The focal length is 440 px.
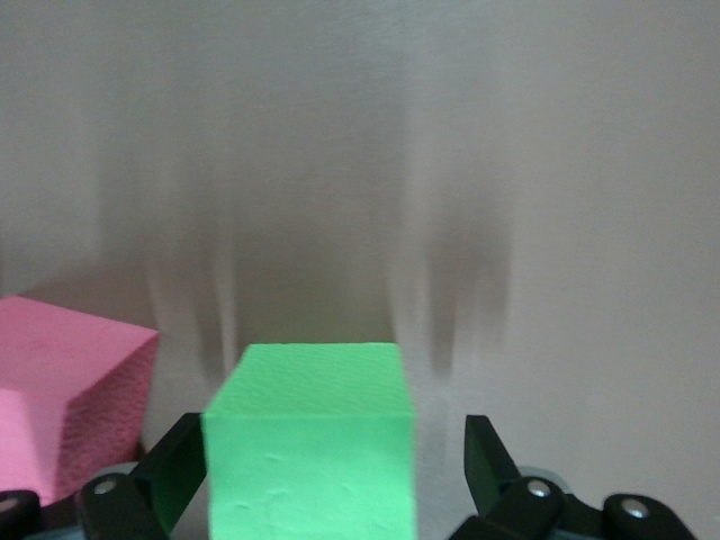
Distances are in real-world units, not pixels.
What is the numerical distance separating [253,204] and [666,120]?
0.159 metres

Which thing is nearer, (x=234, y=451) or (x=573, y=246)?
(x=234, y=451)

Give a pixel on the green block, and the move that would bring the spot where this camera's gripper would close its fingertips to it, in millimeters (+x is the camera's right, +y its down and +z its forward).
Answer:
(309, 450), offset (-4, -16, -50)

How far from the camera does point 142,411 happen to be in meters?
0.178

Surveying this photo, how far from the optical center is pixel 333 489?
0.116m

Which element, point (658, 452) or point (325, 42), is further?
point (658, 452)

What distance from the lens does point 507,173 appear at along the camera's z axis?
16.6cm

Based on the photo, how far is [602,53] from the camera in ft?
0.520

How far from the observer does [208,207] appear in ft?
0.545

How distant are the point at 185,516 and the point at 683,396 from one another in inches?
8.70

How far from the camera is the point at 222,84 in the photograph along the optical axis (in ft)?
0.519

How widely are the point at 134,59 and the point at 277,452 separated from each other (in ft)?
0.475

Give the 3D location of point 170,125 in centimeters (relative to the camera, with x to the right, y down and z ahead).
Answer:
(-7.2, -5.5, 16.1)

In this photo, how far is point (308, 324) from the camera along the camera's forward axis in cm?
17.5

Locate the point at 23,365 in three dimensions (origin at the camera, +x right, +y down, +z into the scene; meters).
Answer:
(-0.101, 0.027, 0.128)

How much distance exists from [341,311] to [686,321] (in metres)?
0.142

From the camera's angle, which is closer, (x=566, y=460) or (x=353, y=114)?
(x=353, y=114)

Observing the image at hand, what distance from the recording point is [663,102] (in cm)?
16.2
